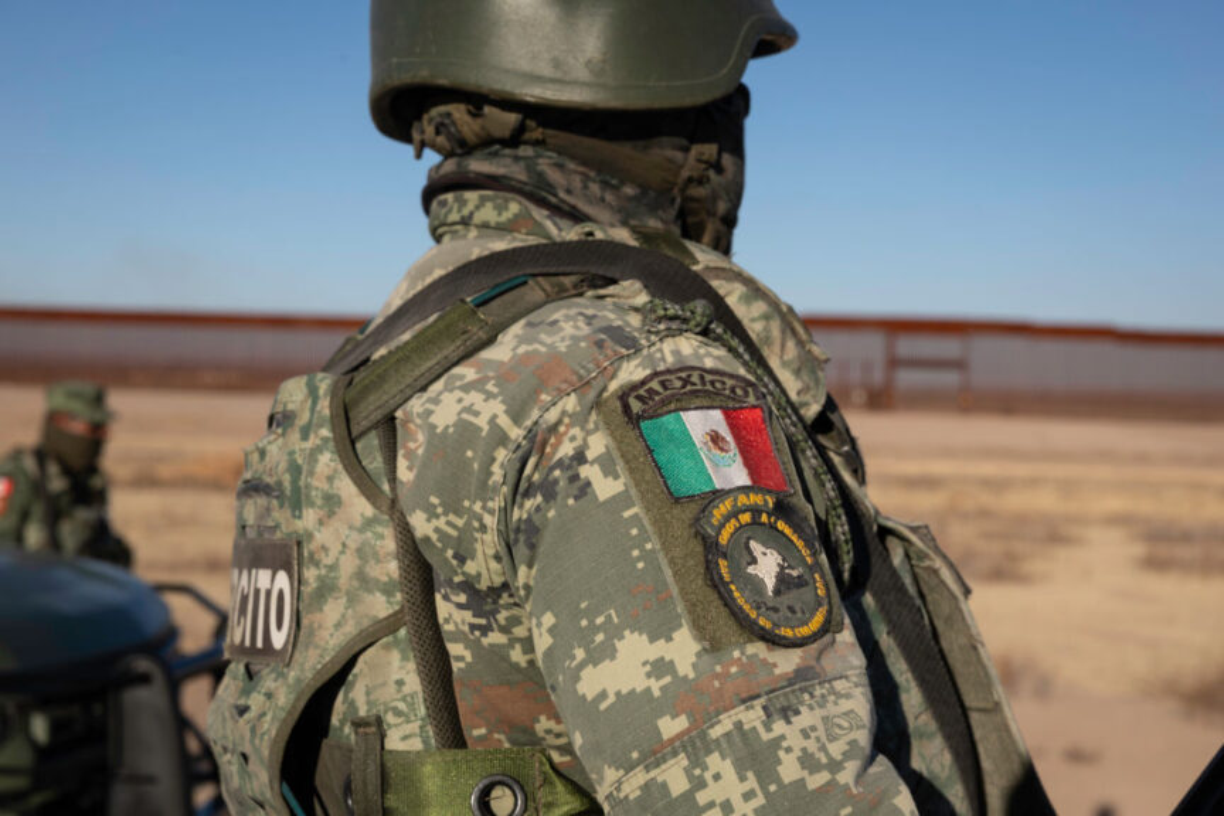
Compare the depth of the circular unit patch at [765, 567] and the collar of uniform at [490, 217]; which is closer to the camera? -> circular unit patch
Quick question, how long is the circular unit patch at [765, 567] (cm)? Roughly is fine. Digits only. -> 8
